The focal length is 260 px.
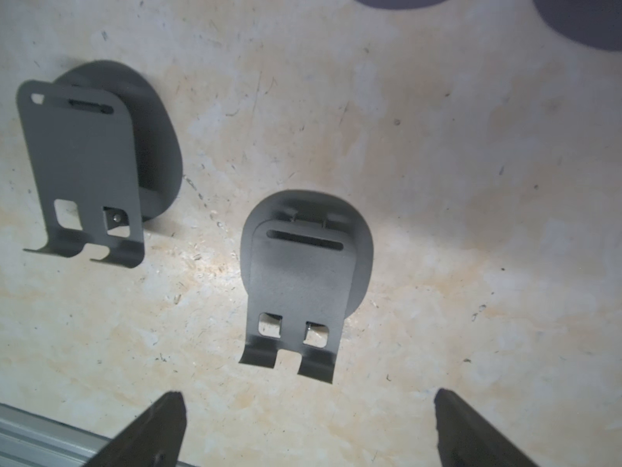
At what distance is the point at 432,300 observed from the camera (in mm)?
159

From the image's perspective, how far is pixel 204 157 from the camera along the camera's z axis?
152 mm

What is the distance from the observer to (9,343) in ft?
0.675

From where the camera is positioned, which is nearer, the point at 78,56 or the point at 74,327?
the point at 78,56

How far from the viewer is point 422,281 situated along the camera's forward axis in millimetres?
156

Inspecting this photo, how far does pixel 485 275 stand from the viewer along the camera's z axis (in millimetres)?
151

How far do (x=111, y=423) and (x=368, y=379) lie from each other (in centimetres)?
22.4

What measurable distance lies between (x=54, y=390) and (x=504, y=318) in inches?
13.73

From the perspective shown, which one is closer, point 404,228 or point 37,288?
point 404,228

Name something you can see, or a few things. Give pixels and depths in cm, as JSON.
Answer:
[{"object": "phone stand", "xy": [300, 282], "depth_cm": 14.8}]

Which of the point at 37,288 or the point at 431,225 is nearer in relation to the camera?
the point at 431,225

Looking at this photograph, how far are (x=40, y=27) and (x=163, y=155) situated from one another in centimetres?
8.9

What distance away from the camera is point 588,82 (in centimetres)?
12.5

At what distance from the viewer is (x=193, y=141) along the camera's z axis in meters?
0.150

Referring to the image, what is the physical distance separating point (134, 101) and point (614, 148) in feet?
0.797

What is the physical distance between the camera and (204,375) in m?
0.193

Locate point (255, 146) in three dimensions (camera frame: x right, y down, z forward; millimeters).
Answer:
(-31, -45, 148)

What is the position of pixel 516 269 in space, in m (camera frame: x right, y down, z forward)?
(0.117, 0.019, 0.149)
